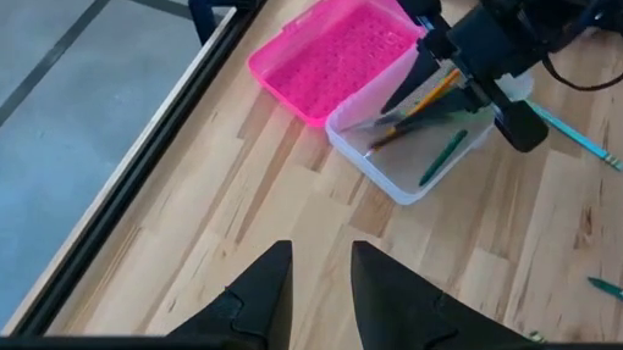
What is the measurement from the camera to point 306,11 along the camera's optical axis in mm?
543

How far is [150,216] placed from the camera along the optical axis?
1.427ft

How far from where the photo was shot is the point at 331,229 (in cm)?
42.2

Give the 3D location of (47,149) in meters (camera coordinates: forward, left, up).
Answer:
(1.464, 1.018, 0.099)

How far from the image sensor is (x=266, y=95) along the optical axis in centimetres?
50.5

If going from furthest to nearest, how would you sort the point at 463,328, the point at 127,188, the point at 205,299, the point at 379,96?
the point at 379,96 > the point at 127,188 > the point at 205,299 > the point at 463,328

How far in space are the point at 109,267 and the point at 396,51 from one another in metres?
0.436

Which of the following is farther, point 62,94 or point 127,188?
point 62,94

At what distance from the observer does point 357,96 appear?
478 millimetres

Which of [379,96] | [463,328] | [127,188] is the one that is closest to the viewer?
[463,328]

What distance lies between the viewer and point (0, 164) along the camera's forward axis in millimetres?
1439

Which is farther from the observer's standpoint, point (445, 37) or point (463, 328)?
point (445, 37)

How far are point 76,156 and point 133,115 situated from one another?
0.264 m

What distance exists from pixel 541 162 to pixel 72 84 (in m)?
1.738

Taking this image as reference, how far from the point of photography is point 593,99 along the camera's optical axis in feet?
1.596

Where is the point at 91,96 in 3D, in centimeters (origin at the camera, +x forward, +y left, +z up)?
(157.0, 89.8, 31.8)

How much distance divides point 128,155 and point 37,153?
4.263ft

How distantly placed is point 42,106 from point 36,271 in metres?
0.698

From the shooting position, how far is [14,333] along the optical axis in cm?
36.4

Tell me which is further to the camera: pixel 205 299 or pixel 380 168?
pixel 380 168

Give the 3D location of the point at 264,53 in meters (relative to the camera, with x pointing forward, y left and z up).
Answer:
(0.524, 0.063, 0.160)

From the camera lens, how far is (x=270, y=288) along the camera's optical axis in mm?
75

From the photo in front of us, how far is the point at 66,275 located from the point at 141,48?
4.978 feet
